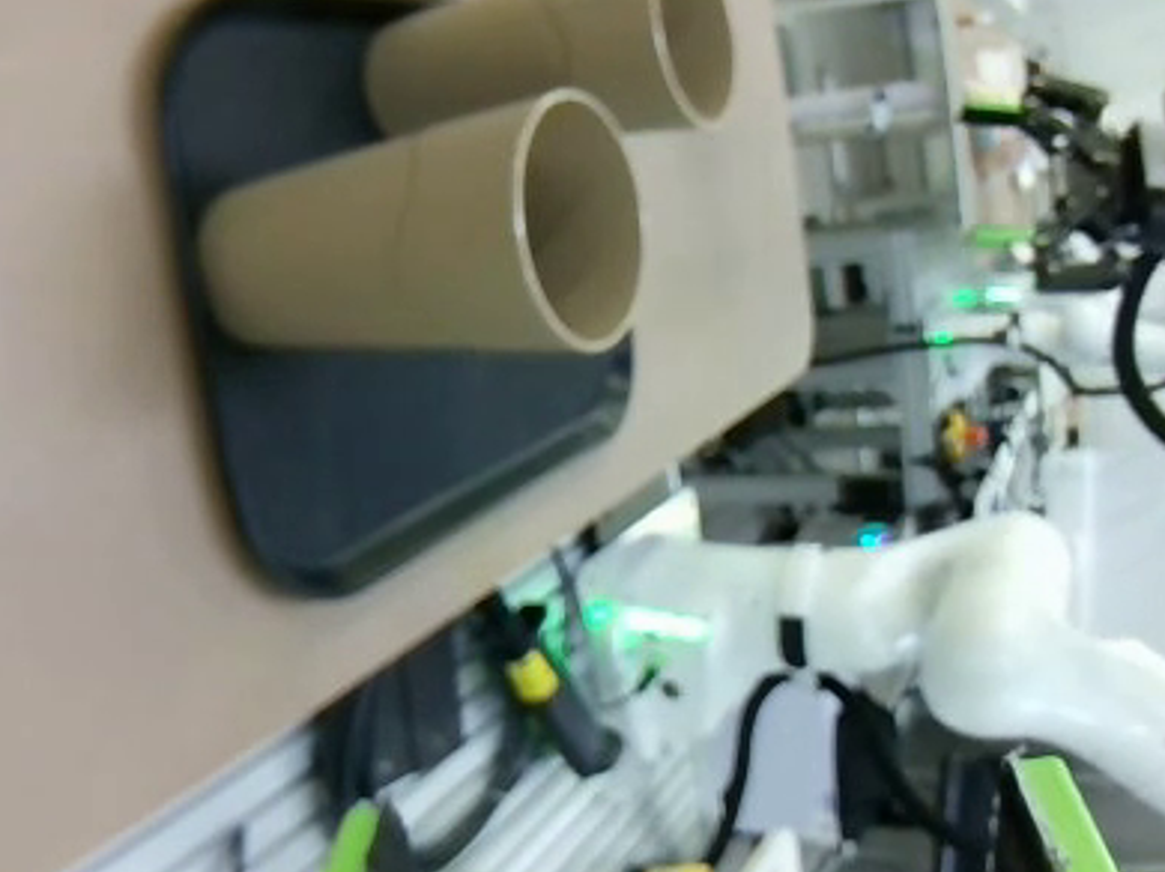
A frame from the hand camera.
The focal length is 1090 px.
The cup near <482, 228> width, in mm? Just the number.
73
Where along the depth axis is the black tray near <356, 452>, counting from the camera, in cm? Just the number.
48.3
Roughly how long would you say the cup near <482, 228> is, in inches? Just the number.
6.5
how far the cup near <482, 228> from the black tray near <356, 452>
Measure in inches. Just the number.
7.7
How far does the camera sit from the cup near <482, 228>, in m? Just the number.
0.320
